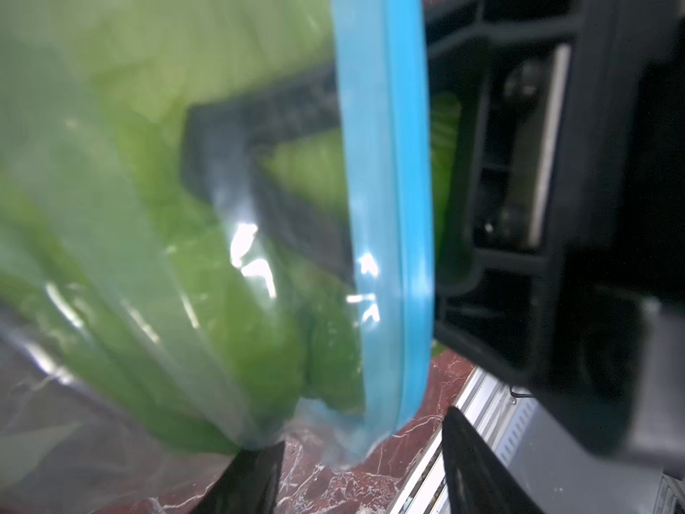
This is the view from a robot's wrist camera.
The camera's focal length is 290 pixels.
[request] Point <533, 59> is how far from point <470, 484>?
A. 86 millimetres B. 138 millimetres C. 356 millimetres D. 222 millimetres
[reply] A
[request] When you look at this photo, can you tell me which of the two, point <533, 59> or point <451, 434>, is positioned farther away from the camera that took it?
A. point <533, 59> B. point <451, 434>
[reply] B
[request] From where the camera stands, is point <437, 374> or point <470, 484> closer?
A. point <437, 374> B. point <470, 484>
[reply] B
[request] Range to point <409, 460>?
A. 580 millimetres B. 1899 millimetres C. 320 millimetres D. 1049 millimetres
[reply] C
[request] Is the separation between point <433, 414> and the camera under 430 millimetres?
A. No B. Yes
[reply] B
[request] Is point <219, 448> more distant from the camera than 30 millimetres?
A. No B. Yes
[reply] B
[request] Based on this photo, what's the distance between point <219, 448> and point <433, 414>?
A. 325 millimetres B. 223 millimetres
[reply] A
